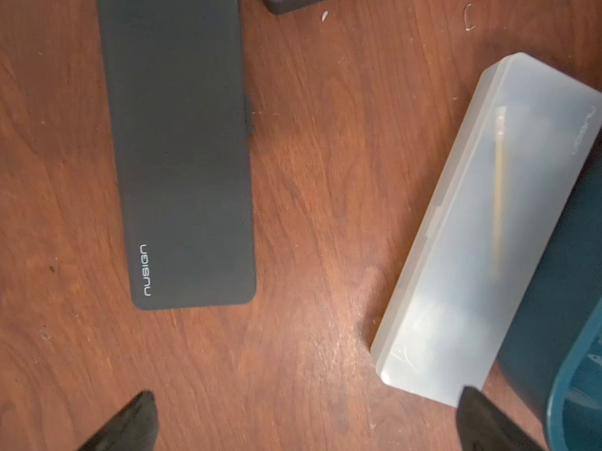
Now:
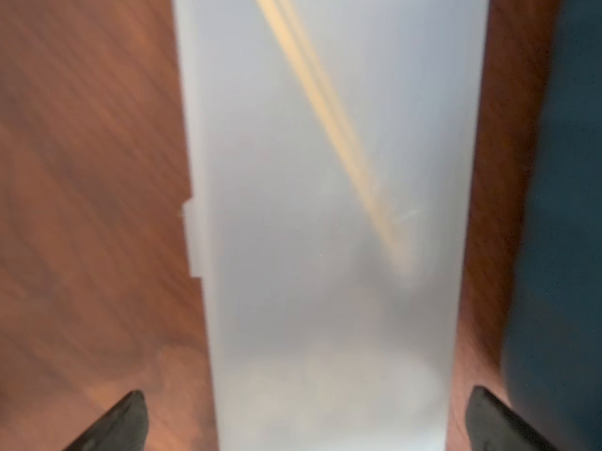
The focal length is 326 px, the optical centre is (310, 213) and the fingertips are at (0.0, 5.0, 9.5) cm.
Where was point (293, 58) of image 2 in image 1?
[497, 186]
